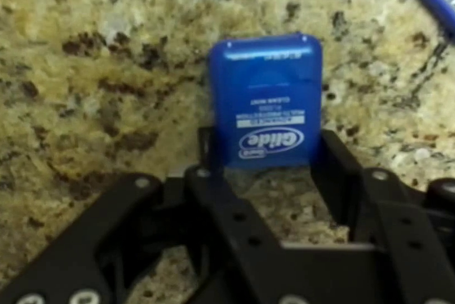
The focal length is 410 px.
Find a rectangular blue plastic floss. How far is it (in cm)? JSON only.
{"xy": [267, 91], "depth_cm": 14.8}
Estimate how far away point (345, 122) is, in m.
0.175
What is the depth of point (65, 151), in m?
0.176
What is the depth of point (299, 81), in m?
0.146
